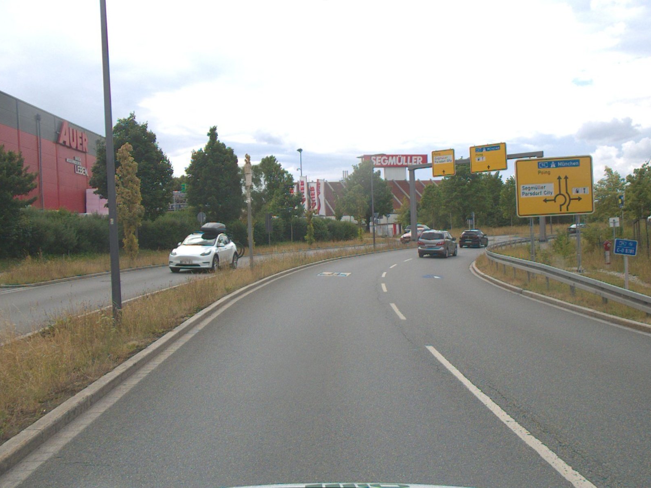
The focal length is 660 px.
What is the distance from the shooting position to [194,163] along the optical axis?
56.8 meters

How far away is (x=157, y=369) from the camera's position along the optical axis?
751 centimetres

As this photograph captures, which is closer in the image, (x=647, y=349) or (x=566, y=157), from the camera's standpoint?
(x=647, y=349)

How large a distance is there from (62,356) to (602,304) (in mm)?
11082

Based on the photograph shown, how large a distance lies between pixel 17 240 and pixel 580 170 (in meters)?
28.1

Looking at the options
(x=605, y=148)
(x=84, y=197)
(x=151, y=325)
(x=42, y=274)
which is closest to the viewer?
(x=151, y=325)

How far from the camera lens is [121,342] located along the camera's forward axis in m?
9.62

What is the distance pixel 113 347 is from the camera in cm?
873

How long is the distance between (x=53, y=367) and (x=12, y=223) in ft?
92.3

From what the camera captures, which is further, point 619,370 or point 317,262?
point 317,262

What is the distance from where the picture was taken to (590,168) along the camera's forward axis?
23559mm

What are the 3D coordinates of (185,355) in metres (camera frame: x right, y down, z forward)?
(-1.77, 1.34, 8.29)

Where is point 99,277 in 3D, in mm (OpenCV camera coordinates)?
(-8364, 1172, 24251)

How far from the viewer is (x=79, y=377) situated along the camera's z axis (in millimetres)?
6849

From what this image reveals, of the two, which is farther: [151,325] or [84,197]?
[84,197]

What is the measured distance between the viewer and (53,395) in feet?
19.7

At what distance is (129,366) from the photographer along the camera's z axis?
7.13 meters

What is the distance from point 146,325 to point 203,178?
4523cm

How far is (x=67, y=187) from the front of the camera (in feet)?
194

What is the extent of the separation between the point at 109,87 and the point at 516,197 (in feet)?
54.6

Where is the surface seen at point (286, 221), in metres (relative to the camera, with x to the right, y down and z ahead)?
(-3.96, -2.21, 67.09)

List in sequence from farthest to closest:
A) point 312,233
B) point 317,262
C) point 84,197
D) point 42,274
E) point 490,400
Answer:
point 84,197 → point 312,233 → point 317,262 → point 42,274 → point 490,400

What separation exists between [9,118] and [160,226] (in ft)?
44.8
